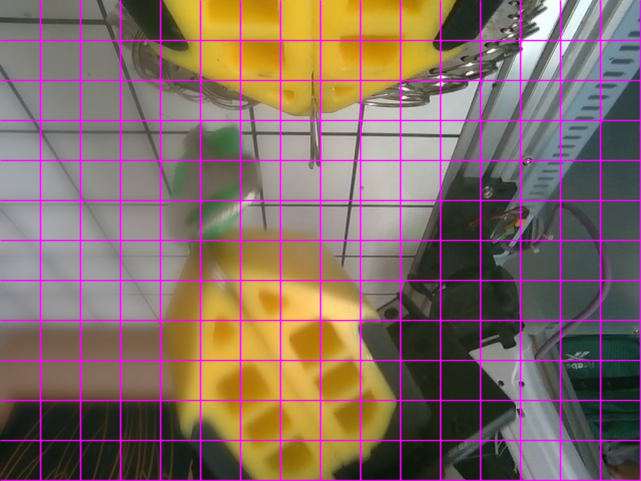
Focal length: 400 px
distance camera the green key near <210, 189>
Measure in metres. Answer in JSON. {"answer_m": 0.083}
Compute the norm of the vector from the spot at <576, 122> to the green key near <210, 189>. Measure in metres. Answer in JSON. {"answer_m": 0.406}
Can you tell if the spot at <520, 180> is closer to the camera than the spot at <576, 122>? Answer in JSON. {"answer": false}
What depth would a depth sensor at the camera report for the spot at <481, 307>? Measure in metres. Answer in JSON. {"answer_m": 0.395}
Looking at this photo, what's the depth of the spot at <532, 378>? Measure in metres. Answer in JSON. {"answer_m": 0.372}
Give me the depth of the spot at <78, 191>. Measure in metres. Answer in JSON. {"answer_m": 0.432}
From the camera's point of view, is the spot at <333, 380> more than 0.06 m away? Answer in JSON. {"answer": true}
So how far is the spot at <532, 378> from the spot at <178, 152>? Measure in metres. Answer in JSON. {"answer_m": 0.405}
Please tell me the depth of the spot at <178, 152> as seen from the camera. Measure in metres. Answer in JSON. {"answer_m": 0.390}
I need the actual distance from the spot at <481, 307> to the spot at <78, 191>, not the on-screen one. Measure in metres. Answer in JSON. {"answer_m": 0.446}
